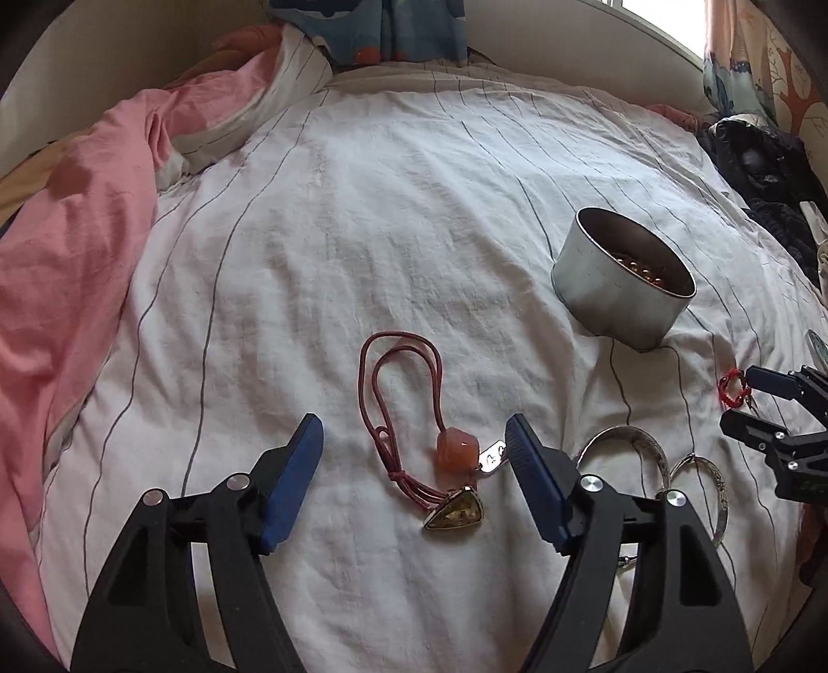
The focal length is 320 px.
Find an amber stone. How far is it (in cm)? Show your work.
Position in the image: (458, 449)
Endpoints: (436, 450), (479, 450)
Apparent size = 479 - 436 = 43 px
Physical size ~ 1.6 cm
Depth = focal length * physical size / apparent size = 320 * 1.6 / 43 = 11.9 cm
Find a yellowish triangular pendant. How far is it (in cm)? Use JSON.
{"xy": [461, 510], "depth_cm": 10.0}
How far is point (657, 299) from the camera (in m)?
0.13
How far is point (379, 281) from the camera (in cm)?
16.7
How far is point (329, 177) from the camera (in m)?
0.24
